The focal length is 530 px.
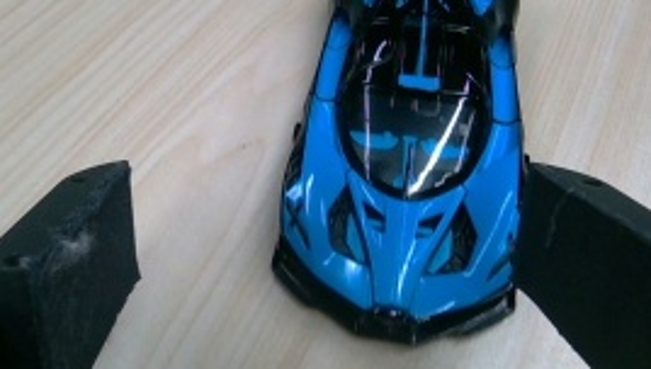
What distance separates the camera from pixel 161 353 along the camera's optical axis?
14.3cm

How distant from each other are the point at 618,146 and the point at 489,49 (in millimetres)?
56

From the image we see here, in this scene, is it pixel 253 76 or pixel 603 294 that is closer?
pixel 603 294

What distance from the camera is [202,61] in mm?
202

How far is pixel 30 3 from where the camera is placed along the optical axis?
21.9 cm

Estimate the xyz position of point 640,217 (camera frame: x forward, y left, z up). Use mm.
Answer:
(74, -42, -4)

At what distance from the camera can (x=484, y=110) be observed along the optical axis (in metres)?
0.16

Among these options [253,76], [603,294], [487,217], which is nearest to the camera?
[603,294]

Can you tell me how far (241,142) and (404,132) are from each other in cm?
5.9

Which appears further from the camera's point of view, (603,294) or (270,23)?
(270,23)

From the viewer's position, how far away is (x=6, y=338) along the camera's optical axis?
0.06 m

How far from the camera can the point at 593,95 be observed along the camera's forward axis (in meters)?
0.20

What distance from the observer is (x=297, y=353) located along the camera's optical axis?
5.69 inches

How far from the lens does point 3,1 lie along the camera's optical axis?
220mm

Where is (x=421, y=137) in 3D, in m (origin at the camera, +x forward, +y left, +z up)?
(0.152, -0.027, 0.014)

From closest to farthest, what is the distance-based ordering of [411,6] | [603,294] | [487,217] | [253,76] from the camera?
[603,294], [487,217], [411,6], [253,76]

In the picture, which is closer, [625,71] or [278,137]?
[278,137]

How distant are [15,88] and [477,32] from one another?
17.0cm

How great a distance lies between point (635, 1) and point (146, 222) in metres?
0.21

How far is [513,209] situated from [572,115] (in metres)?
0.07

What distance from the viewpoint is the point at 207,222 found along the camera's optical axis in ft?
0.54

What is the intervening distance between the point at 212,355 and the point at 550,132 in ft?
0.44

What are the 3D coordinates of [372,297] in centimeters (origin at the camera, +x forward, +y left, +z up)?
(13.7, -1.2, -2.9)
